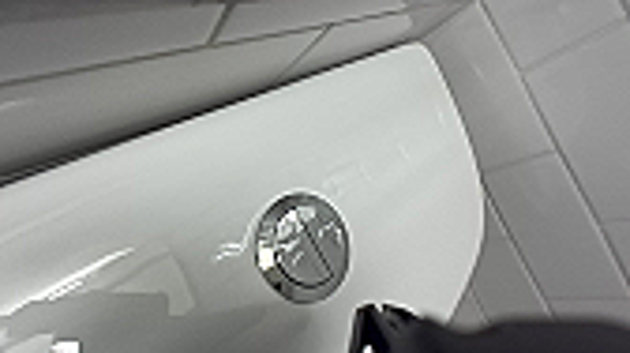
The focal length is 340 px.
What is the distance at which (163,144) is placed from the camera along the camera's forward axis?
18.4 cm

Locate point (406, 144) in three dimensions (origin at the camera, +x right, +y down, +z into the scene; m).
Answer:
(0.082, -0.035, 0.287)

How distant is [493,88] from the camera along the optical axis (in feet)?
1.11

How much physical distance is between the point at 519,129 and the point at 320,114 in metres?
0.22

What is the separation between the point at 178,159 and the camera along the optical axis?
0.19m

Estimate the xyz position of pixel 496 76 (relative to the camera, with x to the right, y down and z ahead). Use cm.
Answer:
(18.6, -10.9, 33.4)

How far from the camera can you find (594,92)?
287 mm

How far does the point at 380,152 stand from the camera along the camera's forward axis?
27.1 cm

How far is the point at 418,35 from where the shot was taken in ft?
1.10

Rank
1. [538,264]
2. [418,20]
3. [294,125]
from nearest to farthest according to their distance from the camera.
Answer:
1. [294,125]
2. [418,20]
3. [538,264]

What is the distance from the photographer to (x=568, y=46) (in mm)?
291

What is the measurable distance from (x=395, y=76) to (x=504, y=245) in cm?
23.7

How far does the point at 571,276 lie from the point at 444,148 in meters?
0.20

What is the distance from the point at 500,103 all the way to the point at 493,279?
0.21m

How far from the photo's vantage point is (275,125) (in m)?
0.23

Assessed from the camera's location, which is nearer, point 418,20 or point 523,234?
point 418,20

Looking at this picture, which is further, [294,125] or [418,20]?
[418,20]

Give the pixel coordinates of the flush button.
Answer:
(301, 245)
